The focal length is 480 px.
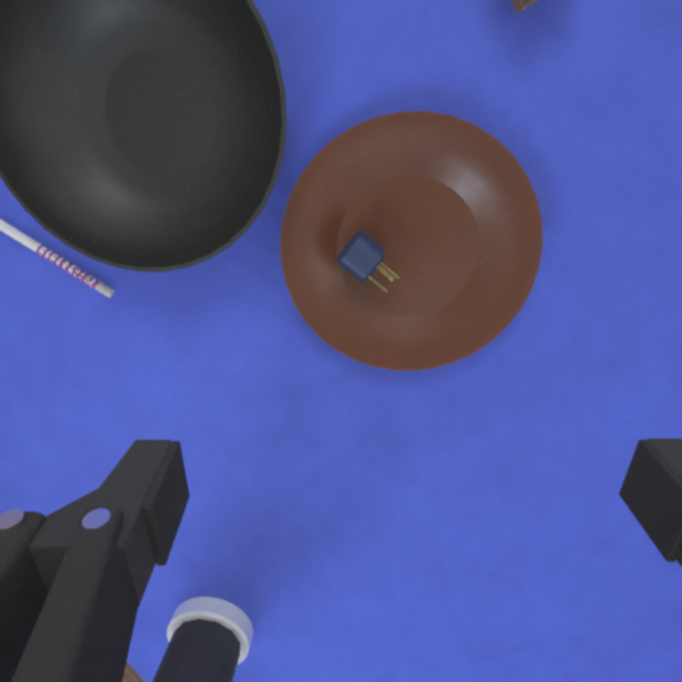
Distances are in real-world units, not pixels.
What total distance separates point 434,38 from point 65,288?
332 millimetres

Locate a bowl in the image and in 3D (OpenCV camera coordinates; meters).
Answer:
[140, 124], at (-0.140, -0.151, 0.336)

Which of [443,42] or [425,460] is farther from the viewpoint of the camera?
[425,460]

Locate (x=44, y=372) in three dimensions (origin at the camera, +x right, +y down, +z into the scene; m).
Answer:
(-0.262, 0.027, 0.426)

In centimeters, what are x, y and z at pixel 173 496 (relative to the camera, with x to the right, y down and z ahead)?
(-3.6, 3.3, 10.3)

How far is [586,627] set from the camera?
0.482 metres

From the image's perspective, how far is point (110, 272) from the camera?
38.4 centimetres

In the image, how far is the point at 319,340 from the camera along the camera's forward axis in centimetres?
39.0

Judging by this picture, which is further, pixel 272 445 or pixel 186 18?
pixel 272 445

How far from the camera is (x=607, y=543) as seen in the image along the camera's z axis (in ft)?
1.445

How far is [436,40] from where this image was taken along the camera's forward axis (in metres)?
0.305

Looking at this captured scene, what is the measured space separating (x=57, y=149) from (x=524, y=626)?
0.590m

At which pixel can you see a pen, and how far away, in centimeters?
[56, 258], 37.7 centimeters

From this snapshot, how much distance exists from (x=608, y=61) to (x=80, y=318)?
426mm

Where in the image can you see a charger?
(365,260)

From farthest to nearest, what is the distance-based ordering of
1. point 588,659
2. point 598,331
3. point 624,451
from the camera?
point 588,659 > point 624,451 > point 598,331

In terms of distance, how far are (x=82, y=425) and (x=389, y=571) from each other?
0.325 meters

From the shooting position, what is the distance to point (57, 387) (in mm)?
431

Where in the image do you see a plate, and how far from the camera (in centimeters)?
[428, 233], 34.6 centimeters

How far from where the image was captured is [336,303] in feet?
1.202

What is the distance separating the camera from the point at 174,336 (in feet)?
1.315
